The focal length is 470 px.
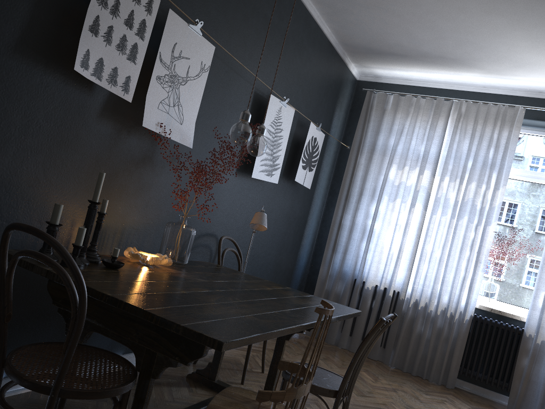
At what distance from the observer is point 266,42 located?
360 cm

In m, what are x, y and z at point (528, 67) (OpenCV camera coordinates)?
(2.27, -1.28, 4.19)

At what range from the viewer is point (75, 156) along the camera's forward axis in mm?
2305

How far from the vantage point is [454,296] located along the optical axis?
14.9ft

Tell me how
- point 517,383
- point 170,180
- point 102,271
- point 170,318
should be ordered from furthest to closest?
point 517,383
point 170,180
point 102,271
point 170,318

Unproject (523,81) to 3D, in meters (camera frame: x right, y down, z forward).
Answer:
(2.38, -1.24, 4.48)

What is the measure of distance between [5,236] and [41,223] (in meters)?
0.79

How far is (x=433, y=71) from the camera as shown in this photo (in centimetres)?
480

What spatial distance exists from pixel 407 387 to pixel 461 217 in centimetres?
169

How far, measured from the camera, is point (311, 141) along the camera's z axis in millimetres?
4467

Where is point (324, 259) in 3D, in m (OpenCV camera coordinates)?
(0.57, 0.52, 5.17)

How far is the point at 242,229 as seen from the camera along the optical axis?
3.91 meters

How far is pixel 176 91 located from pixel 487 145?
10.8 ft

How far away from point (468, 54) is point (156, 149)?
3.02 metres

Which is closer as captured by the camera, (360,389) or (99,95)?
(99,95)

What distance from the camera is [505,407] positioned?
4.34 metres

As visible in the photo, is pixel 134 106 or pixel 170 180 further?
pixel 170 180

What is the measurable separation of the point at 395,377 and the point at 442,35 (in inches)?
120

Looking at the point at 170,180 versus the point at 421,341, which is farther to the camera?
the point at 421,341

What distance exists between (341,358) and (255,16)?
3.16m

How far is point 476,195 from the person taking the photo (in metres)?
4.57

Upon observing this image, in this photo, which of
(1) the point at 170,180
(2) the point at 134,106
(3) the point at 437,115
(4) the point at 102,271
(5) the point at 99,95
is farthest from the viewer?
(3) the point at 437,115

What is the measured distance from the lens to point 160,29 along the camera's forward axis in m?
2.61
